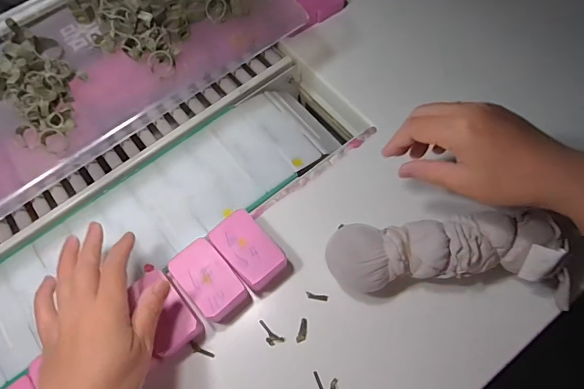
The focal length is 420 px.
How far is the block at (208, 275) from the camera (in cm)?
40.3
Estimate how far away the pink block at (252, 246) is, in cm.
41.1
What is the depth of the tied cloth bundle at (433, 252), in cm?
38.4
